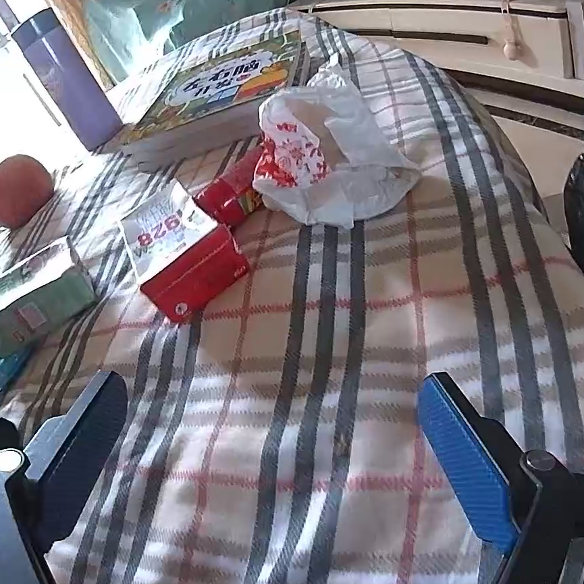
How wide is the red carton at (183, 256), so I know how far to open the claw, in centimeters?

4.6 centimeters

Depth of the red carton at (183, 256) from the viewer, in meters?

0.188 meters

